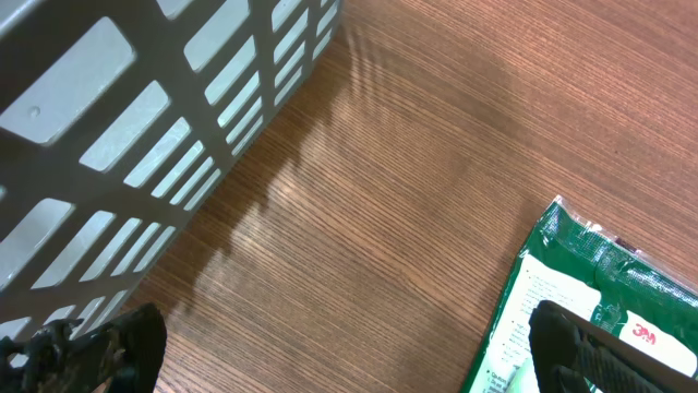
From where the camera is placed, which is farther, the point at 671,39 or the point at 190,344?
the point at 671,39

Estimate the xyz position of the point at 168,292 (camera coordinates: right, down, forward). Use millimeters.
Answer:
(-111, 57, 213)

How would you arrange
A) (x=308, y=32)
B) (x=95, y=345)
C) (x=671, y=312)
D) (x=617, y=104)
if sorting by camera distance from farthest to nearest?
(x=617, y=104)
(x=671, y=312)
(x=308, y=32)
(x=95, y=345)

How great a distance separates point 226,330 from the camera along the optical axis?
0.212m

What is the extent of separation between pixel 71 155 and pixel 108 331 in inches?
1.68

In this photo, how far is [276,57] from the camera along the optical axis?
15.4 centimetres

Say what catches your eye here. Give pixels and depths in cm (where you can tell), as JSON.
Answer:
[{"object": "grey mesh basket", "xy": [130, 120]}, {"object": "green packet", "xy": [567, 285], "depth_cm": 22.7}]

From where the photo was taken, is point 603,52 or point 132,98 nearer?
point 132,98

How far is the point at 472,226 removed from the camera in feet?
0.791

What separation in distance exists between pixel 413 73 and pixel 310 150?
0.320ft

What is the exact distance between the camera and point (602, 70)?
11.03 inches

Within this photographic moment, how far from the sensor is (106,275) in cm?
15.1

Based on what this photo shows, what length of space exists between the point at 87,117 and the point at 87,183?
0.025m

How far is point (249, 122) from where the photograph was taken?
0.181 meters

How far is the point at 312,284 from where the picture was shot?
8.77 inches

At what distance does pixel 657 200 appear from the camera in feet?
0.850

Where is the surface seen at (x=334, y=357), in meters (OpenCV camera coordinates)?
(-0.010, 0.097, 0.215)

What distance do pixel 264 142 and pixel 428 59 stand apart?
137 millimetres
